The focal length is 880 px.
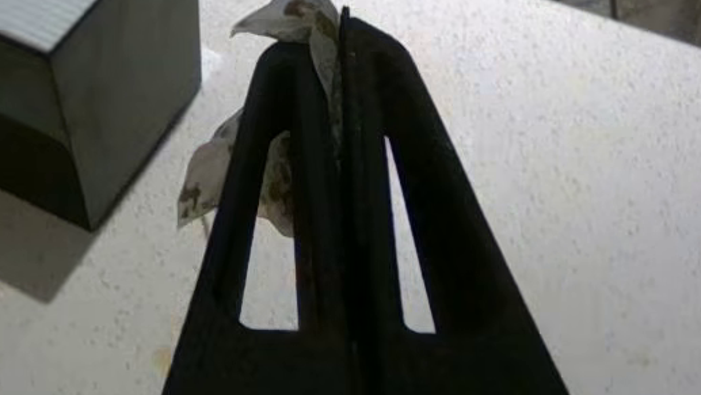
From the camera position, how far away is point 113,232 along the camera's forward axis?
505 mm

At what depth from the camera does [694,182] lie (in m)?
0.551

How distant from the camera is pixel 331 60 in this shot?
123 mm

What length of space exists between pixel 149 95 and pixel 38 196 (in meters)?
0.086

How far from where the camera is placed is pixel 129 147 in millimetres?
492

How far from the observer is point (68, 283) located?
1.594 feet

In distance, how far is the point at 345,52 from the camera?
12.3cm

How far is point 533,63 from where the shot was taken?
23.70 inches

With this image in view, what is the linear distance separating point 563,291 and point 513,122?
12.0cm

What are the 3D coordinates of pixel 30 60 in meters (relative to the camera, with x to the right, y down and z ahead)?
(-0.145, -0.062, 0.381)

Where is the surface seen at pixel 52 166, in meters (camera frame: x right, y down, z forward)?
(-0.159, -0.016, 0.456)

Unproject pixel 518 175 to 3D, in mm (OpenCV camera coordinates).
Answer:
(100, -15, 546)

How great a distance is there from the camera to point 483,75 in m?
0.593

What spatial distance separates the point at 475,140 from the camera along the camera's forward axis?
558 mm
